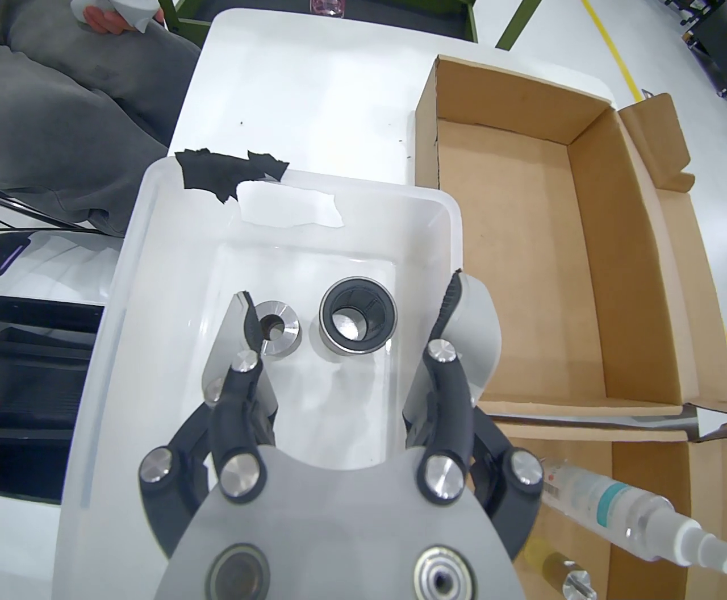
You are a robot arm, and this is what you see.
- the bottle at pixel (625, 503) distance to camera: 6 in
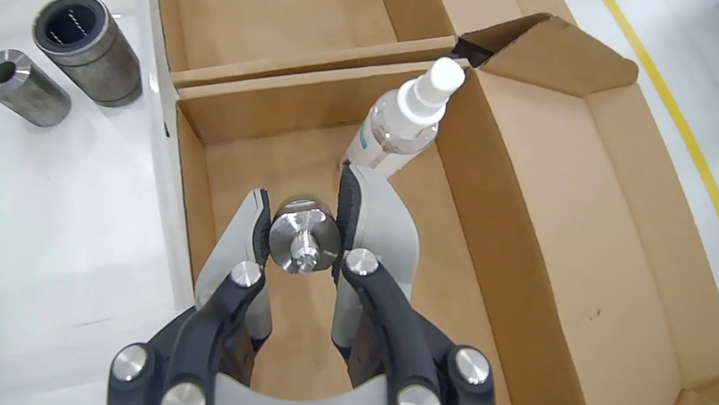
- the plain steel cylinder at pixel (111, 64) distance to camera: 9 in
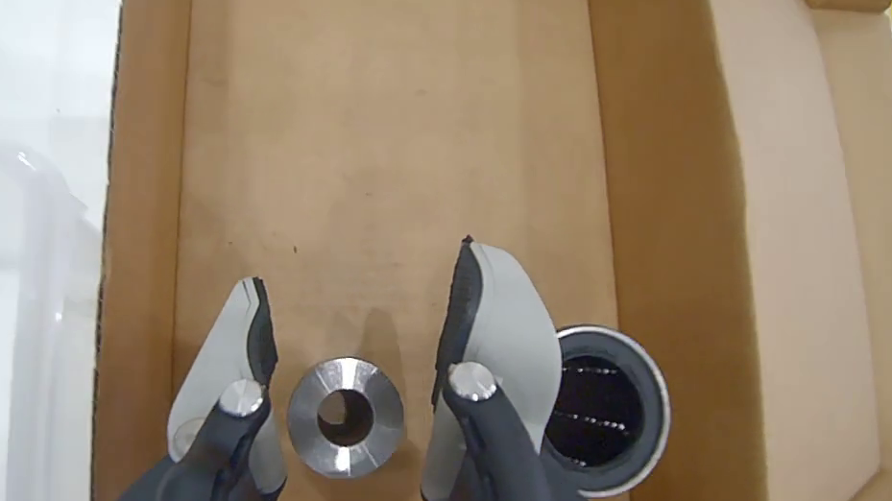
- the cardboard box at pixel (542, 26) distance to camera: 9 in
